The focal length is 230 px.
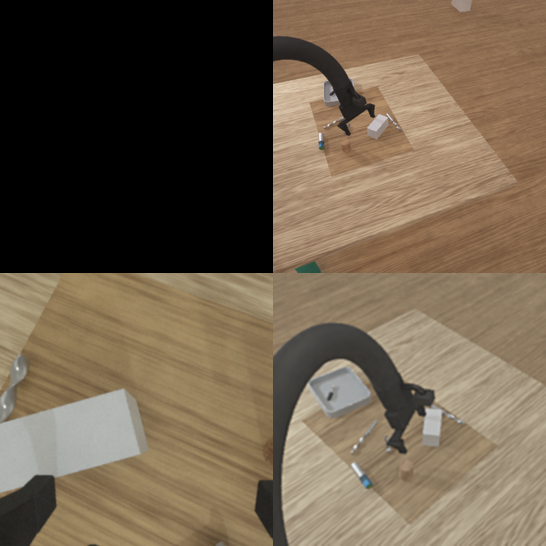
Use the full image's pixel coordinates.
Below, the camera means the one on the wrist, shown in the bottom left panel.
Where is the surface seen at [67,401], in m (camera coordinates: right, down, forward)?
(-0.051, -0.006, 0.177)

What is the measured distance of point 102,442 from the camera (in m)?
0.127

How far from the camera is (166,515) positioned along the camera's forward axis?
0.508 ft

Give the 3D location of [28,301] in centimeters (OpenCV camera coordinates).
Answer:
(-8.8, -8.9, 19.5)

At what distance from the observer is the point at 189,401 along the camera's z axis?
0.161m

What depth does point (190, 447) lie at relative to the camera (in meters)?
0.157

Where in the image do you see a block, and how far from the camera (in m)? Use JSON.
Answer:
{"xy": [68, 438], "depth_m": 0.131}

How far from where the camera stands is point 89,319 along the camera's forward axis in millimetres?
183

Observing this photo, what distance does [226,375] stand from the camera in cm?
15.9

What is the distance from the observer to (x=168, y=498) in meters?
0.156

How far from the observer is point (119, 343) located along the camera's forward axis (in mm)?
176

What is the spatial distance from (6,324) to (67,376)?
7.0 centimetres
